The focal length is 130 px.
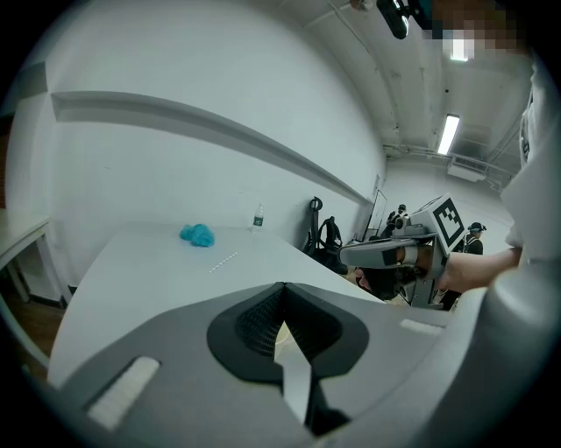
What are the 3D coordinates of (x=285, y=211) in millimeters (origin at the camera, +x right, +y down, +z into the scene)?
(38, -119, 1428)

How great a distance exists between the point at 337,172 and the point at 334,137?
0.451 metres

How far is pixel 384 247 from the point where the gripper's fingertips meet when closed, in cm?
12.8

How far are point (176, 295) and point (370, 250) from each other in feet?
1.515

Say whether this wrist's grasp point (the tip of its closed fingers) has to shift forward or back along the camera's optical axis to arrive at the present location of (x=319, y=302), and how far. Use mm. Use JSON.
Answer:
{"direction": "back", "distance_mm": 33}

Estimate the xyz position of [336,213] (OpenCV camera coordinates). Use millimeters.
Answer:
(933, -157, 2173)

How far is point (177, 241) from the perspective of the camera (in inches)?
21.55

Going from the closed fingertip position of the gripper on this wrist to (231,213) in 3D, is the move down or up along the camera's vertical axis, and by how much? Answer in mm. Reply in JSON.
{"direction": "up", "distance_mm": 122}

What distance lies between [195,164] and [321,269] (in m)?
1.034

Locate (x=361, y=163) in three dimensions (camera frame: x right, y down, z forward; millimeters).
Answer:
(1418, -1054, 2031)

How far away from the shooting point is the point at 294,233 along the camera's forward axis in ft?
5.378

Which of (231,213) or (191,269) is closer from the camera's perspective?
(191,269)

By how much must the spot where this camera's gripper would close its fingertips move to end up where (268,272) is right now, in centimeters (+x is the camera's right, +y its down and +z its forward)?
(-6.3, 15.8, 42.0)

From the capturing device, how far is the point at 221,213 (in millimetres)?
993

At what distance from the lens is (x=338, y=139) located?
56.97 inches

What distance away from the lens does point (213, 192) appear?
910 millimetres

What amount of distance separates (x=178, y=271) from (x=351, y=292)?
0.682 metres

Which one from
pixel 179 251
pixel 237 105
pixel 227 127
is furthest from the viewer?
pixel 227 127

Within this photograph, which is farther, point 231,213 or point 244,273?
point 231,213

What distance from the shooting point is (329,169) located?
1480mm

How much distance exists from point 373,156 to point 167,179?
3441 millimetres

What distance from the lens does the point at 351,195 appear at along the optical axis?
2.404 metres

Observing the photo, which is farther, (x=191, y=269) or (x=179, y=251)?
(x=179, y=251)

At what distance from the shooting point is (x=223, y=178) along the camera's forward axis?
92.2 cm

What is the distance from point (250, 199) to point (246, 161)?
31.8cm

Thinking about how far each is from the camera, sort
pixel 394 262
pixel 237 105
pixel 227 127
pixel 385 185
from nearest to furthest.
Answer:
pixel 394 262 < pixel 237 105 < pixel 227 127 < pixel 385 185

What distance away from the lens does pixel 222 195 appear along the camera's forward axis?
95.9cm
